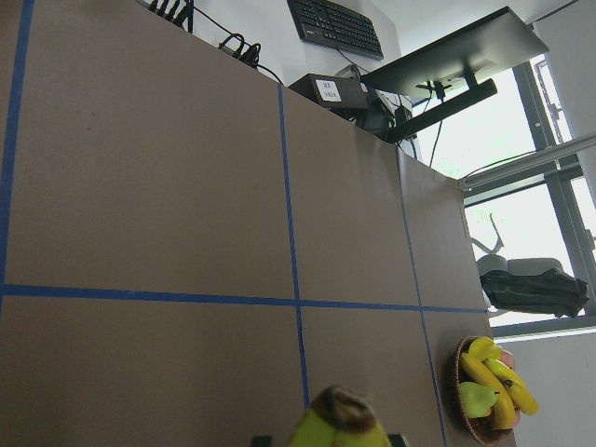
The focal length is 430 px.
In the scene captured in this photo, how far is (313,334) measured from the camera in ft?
2.183

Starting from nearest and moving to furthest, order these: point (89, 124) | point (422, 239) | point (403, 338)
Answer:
point (89, 124)
point (403, 338)
point (422, 239)

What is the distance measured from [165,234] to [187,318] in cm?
10.4

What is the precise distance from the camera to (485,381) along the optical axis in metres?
0.919

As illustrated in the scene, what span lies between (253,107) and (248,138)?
64 mm

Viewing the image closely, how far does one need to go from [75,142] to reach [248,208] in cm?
24.5

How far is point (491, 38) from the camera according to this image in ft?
2.942

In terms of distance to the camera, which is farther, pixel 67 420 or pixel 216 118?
pixel 216 118

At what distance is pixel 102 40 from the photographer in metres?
0.526

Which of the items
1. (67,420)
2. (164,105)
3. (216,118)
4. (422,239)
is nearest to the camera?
(67,420)

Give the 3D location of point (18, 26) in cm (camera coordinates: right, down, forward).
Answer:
(-29.6, -21.0, 45.3)

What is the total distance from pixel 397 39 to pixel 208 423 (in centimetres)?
148.8

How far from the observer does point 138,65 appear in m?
0.556

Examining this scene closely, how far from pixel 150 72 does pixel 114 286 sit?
0.944ft

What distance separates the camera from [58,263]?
0.421 m

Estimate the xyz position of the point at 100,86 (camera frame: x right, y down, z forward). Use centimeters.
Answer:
(-23.2, -16.4, 50.7)

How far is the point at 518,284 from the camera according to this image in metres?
2.004

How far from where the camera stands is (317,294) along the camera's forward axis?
2.283 feet

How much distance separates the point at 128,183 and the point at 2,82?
0.155 m

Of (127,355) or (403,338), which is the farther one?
(403,338)

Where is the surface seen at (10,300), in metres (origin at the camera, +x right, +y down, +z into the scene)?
(-0.256, 0.067, 0.383)

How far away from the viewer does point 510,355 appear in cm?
106.1

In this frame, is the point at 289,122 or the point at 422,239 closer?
the point at 289,122
